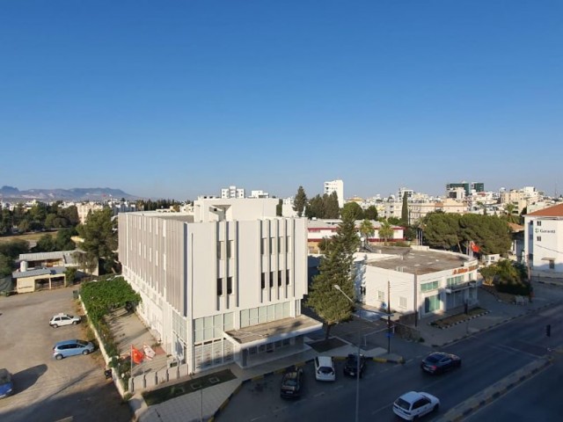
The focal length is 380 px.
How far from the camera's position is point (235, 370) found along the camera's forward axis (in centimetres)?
2572

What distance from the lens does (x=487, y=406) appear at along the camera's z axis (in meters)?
21.5

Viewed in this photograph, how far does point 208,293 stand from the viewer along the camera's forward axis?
2548 centimetres

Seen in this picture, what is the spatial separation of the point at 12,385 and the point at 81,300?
1919 centimetres

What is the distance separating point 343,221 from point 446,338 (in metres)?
13.5

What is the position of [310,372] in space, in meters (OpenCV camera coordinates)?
(2.02, 11.05, 25.77)

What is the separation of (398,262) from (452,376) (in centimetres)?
2177

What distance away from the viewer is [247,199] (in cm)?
3031

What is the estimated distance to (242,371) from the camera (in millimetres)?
25516

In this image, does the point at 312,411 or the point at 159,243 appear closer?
the point at 312,411

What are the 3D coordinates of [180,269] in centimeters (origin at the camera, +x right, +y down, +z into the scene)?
(-673, 391, 2517)

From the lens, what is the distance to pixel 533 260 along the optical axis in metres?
64.8

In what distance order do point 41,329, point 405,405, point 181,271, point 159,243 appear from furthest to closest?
1. point 41,329
2. point 159,243
3. point 181,271
4. point 405,405

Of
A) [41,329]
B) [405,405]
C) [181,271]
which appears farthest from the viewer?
[41,329]

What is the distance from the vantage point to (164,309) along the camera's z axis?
30.6m

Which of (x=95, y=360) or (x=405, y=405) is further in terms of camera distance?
(x=95, y=360)

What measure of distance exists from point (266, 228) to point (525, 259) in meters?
60.1

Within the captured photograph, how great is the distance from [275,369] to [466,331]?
1897 centimetres

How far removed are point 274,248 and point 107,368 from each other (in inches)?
563

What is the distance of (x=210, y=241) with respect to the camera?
1002 inches

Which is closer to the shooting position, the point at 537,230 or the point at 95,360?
the point at 95,360

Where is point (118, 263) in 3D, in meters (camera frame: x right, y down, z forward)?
(-26.21, 8.41, 60.47)

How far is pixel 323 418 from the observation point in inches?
787
